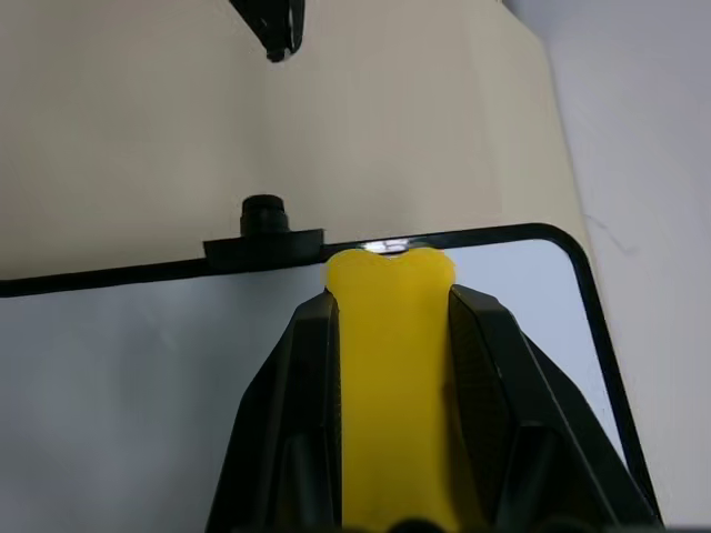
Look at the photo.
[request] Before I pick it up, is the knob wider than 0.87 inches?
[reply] no
